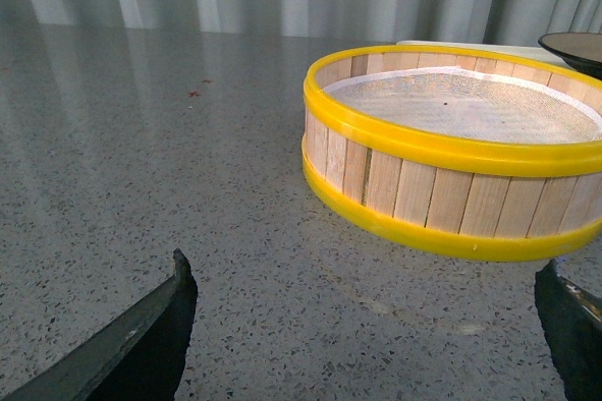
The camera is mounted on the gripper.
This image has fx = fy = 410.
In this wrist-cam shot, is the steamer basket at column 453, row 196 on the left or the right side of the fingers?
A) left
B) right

B

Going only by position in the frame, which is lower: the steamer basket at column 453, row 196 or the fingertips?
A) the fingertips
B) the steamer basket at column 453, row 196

A

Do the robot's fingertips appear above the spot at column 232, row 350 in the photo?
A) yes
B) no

A

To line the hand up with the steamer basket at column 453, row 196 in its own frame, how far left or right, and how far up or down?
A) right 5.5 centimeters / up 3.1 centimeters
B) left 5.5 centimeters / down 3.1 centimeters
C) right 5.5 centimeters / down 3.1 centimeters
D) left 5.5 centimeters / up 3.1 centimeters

C

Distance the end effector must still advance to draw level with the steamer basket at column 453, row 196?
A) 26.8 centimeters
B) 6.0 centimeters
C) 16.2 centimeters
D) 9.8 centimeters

D

